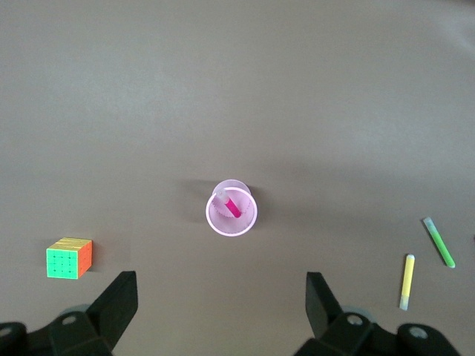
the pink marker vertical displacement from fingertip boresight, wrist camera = Up by 1.0 cm.
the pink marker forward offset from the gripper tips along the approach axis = 32.7 cm.
